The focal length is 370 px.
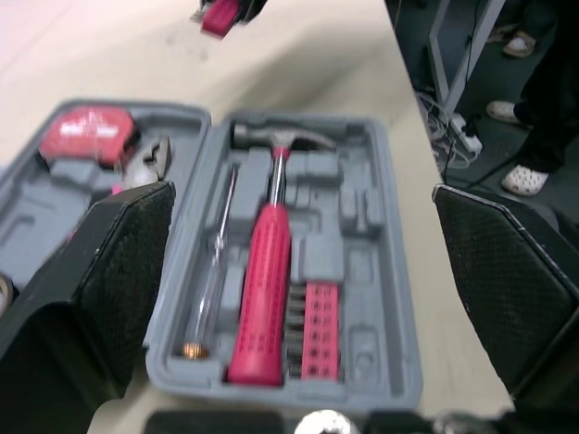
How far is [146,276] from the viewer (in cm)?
7.7

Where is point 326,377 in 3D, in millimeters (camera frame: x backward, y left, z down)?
(-165, -17, 73)

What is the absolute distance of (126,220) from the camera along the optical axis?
0.068 m

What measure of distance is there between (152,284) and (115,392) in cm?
2.3

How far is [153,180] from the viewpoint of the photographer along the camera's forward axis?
0.782ft

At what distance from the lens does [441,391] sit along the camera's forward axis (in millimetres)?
171

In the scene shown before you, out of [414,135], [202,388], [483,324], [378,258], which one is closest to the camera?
[483,324]

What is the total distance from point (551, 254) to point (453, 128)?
1320 mm

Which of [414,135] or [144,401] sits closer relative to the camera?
[144,401]

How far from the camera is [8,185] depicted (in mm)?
232

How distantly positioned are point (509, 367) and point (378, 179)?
0.620ft

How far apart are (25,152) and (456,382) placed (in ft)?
0.989

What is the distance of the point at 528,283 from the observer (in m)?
0.063

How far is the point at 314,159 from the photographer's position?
0.251m

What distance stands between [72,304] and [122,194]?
0.104 feet

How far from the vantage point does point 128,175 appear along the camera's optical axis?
24.1 centimetres

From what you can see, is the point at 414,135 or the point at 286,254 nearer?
the point at 286,254

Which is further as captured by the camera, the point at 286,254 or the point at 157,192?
the point at 286,254

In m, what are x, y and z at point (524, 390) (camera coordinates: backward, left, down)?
(-0.065, -0.042, 0.031)

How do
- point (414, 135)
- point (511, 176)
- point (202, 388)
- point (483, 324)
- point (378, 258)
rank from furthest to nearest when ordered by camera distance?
1. point (511, 176)
2. point (414, 135)
3. point (378, 258)
4. point (202, 388)
5. point (483, 324)

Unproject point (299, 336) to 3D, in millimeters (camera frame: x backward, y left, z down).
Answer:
(-177, -5, 58)

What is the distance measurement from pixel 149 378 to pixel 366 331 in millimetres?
106

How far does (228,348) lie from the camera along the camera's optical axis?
178 mm
